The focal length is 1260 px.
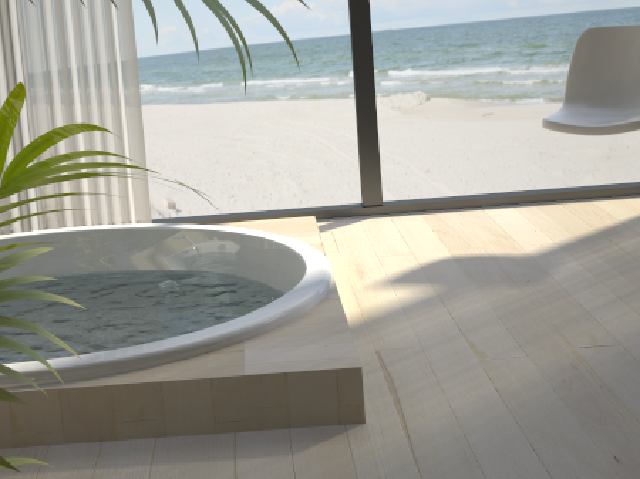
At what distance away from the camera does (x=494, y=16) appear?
14.8 meters

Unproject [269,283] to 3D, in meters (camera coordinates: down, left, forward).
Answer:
(0.13, 0.16, 3.87)

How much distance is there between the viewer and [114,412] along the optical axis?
2712mm

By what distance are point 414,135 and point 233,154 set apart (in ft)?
7.14

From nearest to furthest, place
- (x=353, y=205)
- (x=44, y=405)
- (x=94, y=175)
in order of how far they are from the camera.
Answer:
(x=94, y=175) < (x=44, y=405) < (x=353, y=205)

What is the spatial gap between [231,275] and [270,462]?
1509 millimetres

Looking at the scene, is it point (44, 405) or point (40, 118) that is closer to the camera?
point (44, 405)

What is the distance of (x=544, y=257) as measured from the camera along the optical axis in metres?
4.08

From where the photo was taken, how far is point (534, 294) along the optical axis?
12.0 feet

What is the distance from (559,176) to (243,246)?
459 inches

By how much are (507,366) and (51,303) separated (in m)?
1.47

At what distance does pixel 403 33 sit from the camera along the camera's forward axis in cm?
1493

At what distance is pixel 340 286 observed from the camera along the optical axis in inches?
153

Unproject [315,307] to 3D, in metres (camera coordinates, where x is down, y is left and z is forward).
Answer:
(0.17, 0.01, 3.20)

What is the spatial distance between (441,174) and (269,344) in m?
12.5

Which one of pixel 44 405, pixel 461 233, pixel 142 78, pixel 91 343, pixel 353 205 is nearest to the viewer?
pixel 44 405

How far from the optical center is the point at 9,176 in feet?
3.22

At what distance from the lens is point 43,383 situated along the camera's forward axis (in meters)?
2.72

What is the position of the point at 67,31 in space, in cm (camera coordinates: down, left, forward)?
(-76, 93, 454)

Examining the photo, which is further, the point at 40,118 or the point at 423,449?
the point at 40,118

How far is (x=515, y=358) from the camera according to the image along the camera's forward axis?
10.2 ft

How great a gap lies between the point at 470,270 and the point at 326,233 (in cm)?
80

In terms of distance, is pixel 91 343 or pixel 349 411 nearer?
pixel 349 411
